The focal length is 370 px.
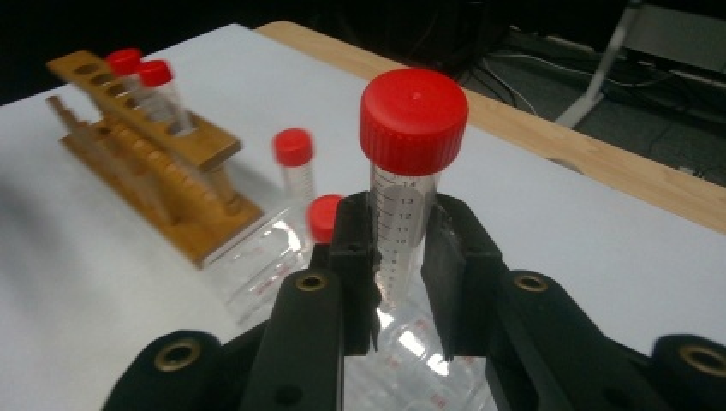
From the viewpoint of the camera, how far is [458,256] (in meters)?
0.07

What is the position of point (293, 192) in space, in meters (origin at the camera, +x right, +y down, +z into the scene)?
(-0.038, -0.007, 0.209)

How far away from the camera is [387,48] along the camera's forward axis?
151.9 centimetres

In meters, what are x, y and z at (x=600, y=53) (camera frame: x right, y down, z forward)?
(1.186, -0.754, 1.842)

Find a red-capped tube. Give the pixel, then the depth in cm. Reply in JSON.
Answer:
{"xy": [410, 172], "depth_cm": 6.3}

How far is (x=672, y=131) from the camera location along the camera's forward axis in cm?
143.5

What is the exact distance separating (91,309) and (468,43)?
1662 mm

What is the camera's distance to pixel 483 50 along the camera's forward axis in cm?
160.3

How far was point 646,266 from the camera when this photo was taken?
282 millimetres

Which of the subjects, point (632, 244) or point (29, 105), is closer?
point (632, 244)

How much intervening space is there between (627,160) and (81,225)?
539 millimetres

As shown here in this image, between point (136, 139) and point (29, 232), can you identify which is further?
point (136, 139)

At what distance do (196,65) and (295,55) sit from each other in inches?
5.47

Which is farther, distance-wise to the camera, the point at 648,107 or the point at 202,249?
the point at 648,107

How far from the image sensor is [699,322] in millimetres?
251

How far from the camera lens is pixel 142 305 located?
0.878 feet

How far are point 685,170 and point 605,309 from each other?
1393mm

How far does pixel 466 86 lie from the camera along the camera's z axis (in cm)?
167.0
